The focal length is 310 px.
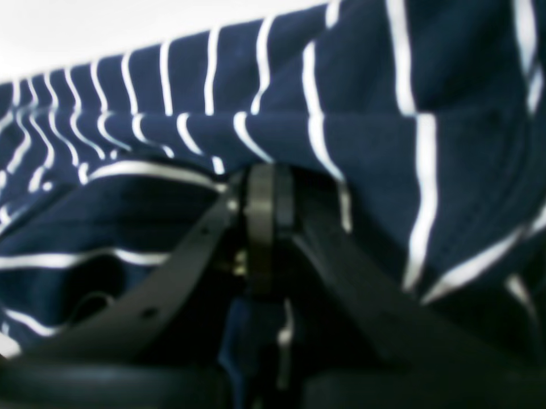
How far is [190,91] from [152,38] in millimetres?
44

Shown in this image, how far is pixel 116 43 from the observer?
0.571 feet

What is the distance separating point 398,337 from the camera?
0.05 metres

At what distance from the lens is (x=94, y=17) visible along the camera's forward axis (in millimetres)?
180

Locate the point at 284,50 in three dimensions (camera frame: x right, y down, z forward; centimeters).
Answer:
(0.4, -6.1, 12.4)

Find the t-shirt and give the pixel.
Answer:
(369,142)

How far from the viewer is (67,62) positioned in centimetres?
19.6

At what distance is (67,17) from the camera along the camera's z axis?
0.19m

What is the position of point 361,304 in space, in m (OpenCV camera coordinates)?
(0.017, 0.019, 0.060)

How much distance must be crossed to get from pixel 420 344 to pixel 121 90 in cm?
18.3

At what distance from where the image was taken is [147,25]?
0.16 meters

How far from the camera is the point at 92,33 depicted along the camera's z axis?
0.18 m

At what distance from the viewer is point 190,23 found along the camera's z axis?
0.494ft
